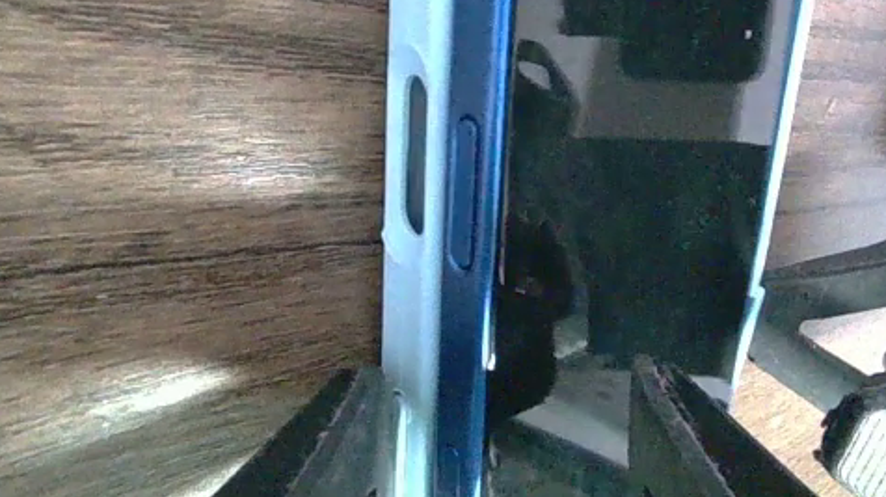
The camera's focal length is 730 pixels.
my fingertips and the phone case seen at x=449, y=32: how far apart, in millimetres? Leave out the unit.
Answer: 50
